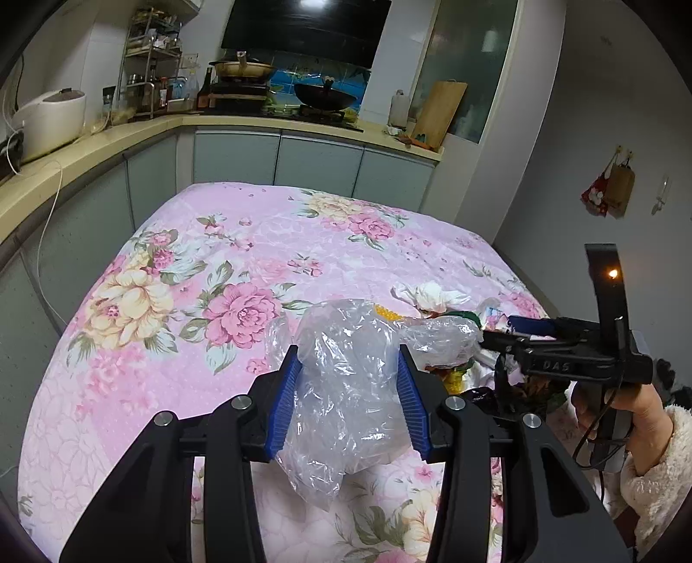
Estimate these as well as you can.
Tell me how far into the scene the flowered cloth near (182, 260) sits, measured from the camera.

26.4cm

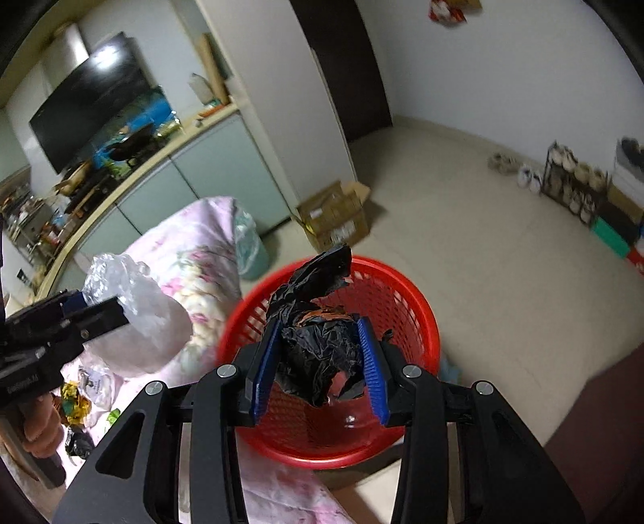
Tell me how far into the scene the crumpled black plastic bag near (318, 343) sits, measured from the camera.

10.5cm

